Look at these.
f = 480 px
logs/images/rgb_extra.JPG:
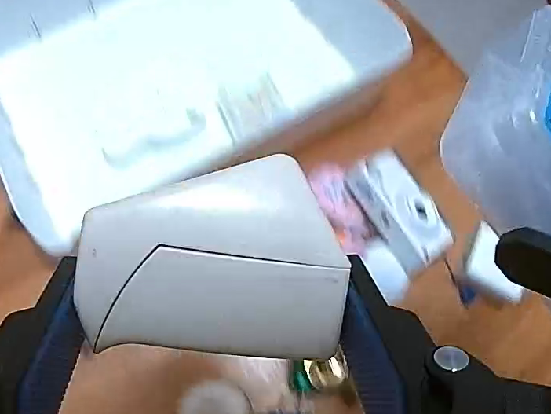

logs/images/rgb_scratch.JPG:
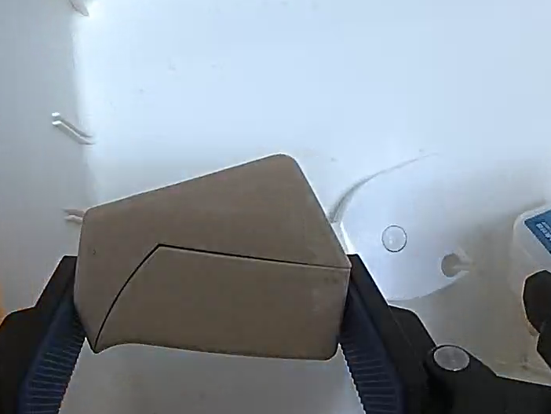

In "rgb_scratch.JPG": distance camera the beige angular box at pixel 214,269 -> Roughly 89 mm
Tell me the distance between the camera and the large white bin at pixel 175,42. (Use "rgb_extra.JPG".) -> Roughly 421 mm
